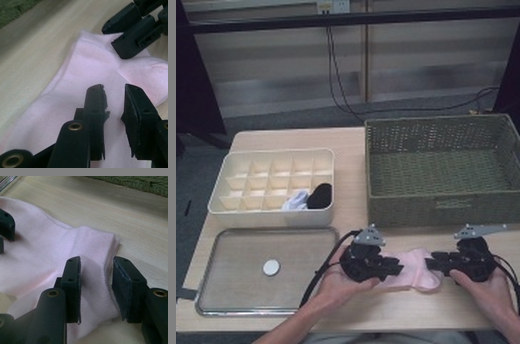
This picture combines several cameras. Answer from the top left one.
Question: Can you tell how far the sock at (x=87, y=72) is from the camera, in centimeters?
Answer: 12.8

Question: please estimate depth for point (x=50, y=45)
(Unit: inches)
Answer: 6.4

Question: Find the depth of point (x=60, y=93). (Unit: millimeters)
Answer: 109

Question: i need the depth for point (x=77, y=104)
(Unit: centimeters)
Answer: 10.7

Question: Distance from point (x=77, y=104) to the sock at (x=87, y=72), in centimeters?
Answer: 3.0

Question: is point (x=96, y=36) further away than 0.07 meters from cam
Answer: yes

